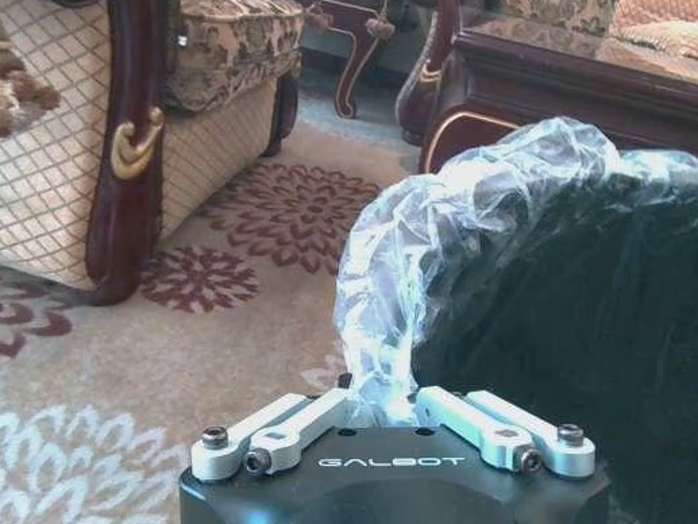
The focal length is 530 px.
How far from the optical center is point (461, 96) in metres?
0.735

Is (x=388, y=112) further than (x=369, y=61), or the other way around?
(x=388, y=112)

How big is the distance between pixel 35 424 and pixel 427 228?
0.632 metres

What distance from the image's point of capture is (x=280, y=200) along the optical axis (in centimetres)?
131.7

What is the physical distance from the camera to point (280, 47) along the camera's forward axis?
108.2cm

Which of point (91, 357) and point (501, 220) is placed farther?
point (91, 357)

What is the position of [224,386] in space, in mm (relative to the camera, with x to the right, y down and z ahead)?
(-176, 177, 755)

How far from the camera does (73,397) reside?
68.3 cm

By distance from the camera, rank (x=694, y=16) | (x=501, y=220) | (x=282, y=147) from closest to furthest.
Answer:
(x=501, y=220), (x=282, y=147), (x=694, y=16)

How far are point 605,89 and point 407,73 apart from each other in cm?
205.9

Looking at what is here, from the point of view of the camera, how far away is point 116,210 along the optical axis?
746mm

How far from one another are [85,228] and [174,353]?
0.717ft

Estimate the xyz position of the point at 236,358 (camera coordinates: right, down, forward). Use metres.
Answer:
(-0.170, 0.147, 0.810)

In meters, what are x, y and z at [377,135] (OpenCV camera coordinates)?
(0.104, -0.462, 1.949)

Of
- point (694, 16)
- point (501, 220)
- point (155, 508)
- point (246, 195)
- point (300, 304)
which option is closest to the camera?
point (501, 220)

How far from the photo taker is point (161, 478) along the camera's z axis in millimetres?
614

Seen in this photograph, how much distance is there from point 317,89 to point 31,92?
1943 millimetres

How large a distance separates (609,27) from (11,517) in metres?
2.394

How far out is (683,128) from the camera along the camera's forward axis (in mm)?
678

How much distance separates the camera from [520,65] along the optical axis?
2.172ft

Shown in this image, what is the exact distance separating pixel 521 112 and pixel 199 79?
19.60 inches

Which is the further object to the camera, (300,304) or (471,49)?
(300,304)

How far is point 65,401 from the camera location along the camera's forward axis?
675 mm
